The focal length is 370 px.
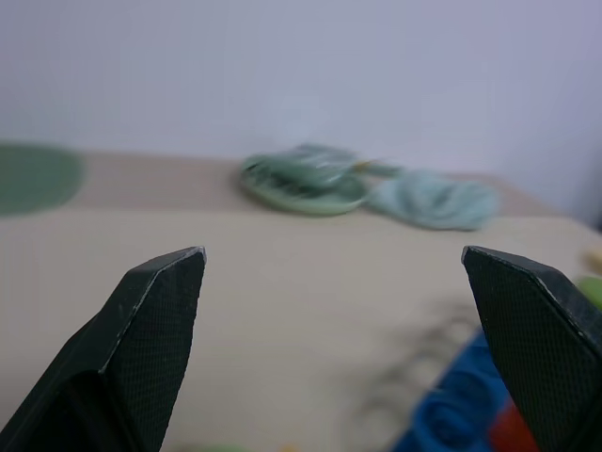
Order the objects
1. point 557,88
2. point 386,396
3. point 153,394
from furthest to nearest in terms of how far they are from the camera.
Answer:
point 557,88, point 386,396, point 153,394

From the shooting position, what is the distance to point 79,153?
49.3 centimetres

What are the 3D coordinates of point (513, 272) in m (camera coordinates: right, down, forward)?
(0.045, 0.010, 0.079)

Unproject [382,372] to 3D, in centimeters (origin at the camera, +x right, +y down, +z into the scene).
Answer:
(6.0, 10.7, 27.2)

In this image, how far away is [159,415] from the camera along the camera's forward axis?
7.0cm

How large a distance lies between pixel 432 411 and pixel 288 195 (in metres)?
0.332

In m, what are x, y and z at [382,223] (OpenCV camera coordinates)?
(0.111, -0.006, 0.509)

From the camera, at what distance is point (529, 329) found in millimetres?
73

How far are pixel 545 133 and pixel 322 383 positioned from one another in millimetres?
860

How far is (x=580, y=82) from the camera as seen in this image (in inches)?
31.54

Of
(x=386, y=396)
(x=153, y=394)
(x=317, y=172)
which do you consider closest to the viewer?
(x=153, y=394)

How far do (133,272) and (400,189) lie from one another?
0.531 m

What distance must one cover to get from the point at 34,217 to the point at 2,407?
0.220 m

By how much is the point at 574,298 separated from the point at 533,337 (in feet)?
0.035

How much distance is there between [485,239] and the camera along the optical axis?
53.5cm

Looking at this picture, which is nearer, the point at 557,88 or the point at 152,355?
the point at 152,355

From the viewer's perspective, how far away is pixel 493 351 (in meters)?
0.087

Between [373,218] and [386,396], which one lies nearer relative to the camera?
[386,396]

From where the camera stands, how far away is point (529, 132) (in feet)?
2.685

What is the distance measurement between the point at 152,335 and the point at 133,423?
0.015 metres

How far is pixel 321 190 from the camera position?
52.1cm

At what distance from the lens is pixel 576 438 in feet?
0.201

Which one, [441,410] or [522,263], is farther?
[441,410]
